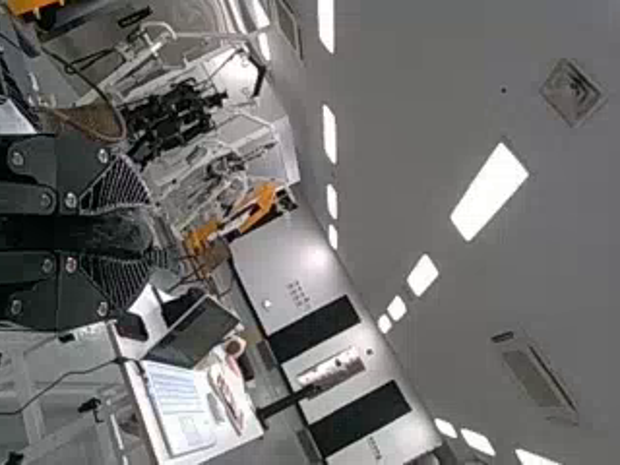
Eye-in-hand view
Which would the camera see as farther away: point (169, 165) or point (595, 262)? Point (169, 165).
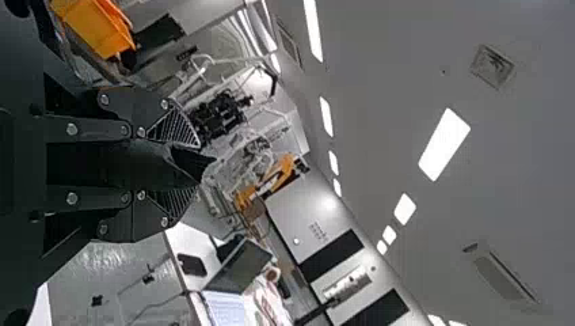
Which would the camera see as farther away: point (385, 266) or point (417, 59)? Point (385, 266).
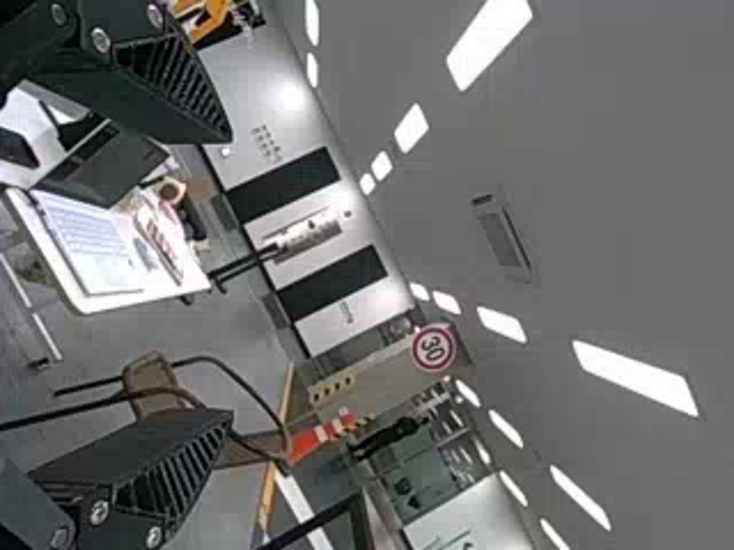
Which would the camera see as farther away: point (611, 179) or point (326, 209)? Point (326, 209).
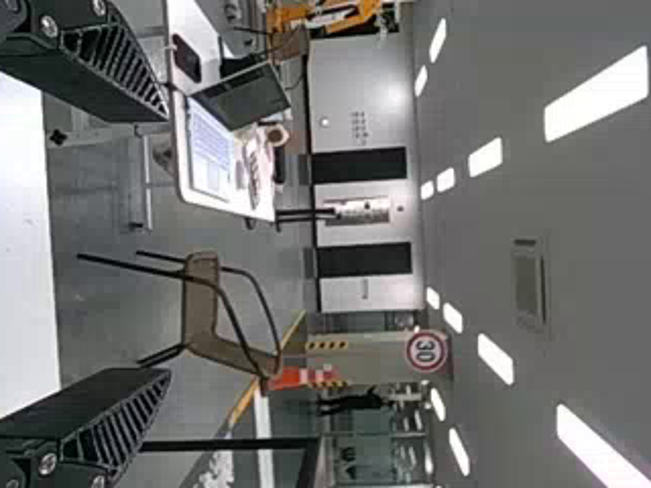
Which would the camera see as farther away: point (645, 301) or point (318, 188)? Point (318, 188).
